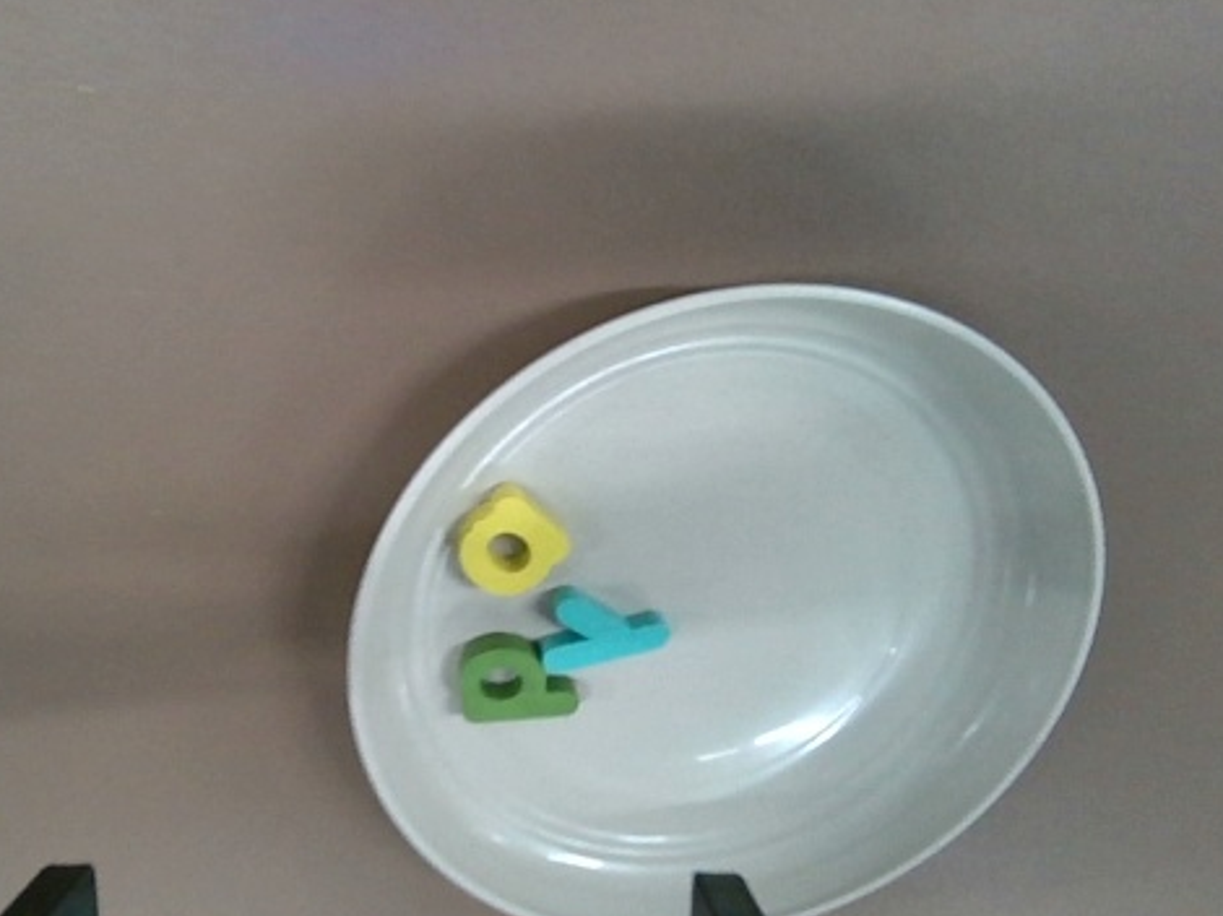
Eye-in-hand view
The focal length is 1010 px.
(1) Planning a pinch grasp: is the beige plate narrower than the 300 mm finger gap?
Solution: Yep.
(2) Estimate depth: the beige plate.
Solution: 274 mm or so.
